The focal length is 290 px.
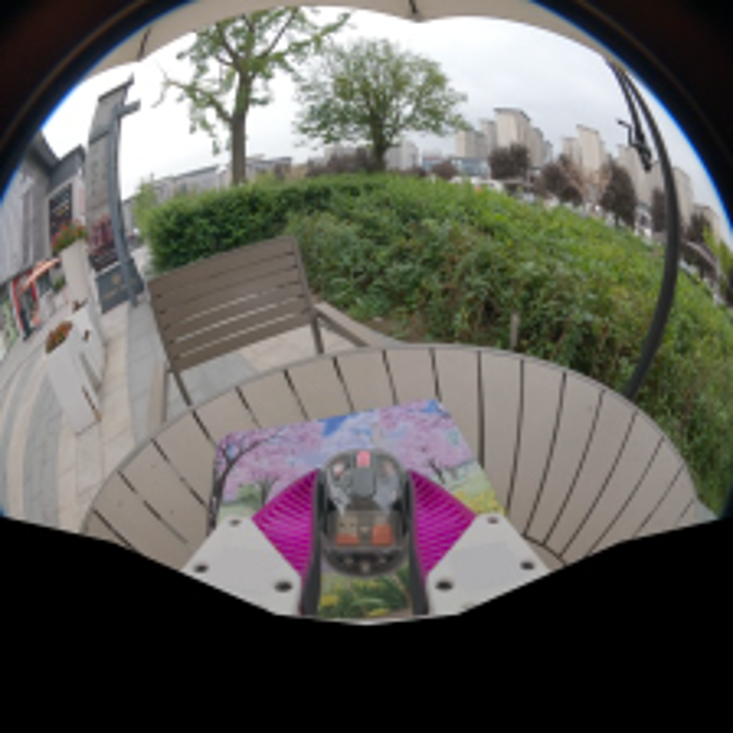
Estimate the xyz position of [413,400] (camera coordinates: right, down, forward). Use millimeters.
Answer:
(58, 43, 348)

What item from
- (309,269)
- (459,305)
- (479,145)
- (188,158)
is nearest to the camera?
(459,305)

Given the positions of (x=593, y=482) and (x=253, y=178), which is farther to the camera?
(x=253, y=178)

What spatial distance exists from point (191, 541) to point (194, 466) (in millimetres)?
97

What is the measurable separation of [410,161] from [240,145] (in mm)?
3474

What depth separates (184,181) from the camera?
3.247 meters

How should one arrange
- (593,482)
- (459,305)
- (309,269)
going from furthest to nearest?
1. (309,269)
2. (459,305)
3. (593,482)

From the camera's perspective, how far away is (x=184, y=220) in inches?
88.87

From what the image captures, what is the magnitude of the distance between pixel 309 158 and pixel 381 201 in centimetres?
314.1

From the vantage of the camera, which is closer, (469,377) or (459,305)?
(469,377)

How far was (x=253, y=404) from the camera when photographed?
1.164 feet

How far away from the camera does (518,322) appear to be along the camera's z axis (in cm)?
146.3

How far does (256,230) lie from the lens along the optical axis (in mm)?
2871

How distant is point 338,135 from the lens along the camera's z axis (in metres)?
4.280

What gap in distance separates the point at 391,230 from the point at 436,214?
1.414ft

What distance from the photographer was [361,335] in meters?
0.766

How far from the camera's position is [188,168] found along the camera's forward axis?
3.164m

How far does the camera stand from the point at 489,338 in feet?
5.400

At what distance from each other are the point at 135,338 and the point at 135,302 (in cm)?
150.1

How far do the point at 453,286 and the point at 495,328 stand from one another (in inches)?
14.98

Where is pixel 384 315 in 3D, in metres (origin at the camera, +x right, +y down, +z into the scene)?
(0.135, -0.384, 2.191)

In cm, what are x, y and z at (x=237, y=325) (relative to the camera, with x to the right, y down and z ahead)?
(-38.4, -11.8, 78.4)

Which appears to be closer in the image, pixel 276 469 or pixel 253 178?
pixel 276 469
